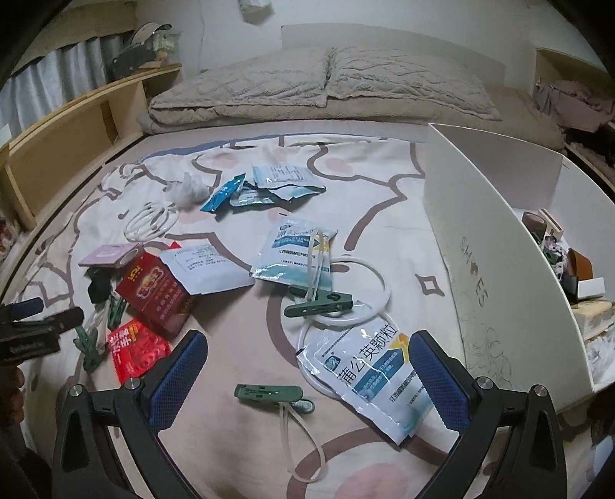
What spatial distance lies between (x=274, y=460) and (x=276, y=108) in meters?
0.839

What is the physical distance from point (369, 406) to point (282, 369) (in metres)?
0.066

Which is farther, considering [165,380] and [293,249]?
[293,249]

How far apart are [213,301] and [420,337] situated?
6.75 inches

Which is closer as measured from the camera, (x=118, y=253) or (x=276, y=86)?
(x=118, y=253)

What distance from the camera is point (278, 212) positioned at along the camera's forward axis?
0.288 m

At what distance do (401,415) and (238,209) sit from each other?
0.288 metres

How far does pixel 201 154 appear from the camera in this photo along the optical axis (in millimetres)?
437

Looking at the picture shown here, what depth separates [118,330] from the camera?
0.171 m

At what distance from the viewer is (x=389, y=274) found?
0.694 feet

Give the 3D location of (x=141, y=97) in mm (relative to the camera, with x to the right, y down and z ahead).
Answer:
(-730, -727, 637)

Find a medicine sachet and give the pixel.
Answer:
(371, 370)

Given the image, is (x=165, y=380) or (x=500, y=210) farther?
(x=500, y=210)

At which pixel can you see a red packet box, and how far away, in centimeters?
(158, 296), 17.5 centimeters

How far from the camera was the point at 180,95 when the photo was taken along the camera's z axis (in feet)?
2.094

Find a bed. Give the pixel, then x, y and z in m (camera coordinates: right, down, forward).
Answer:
[238, 441], at (-0.047, 0.116, 0.119)

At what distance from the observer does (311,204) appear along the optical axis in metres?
0.299

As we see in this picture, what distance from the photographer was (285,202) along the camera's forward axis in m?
0.302

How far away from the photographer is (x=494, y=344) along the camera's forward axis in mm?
110

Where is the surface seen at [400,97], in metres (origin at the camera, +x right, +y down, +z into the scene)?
(0.303, -0.560, 0.608)

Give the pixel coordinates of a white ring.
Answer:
(361,311)

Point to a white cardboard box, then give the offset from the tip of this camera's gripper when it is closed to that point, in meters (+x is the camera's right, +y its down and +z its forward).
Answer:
[473,238], offset (0.124, -0.057, 0.020)
